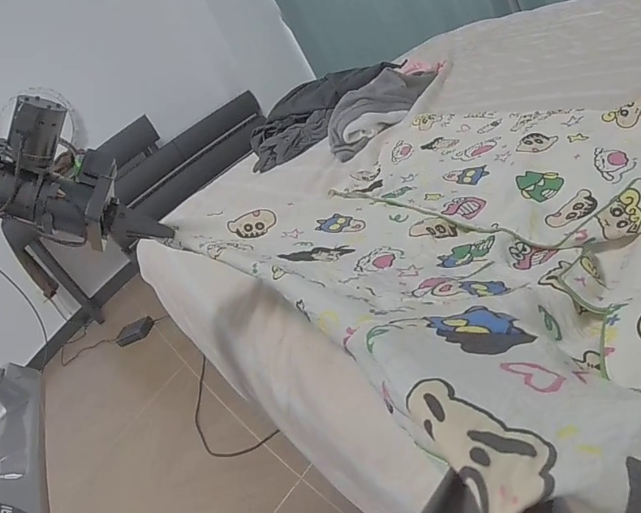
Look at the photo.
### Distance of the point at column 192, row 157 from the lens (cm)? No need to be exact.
That's 262 centimeters.

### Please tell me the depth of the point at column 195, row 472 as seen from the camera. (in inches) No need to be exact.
The camera is 42 inches from the point at column 195, row 472.

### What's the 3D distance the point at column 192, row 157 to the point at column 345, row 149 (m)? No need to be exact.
About 2.04 meters, straight-line.

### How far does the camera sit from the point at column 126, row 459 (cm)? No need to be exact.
Depth: 127 centimeters.

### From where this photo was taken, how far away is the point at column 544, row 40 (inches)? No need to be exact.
The point at column 544, row 40 sits about 32 inches away.

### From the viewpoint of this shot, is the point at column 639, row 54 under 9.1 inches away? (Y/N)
N

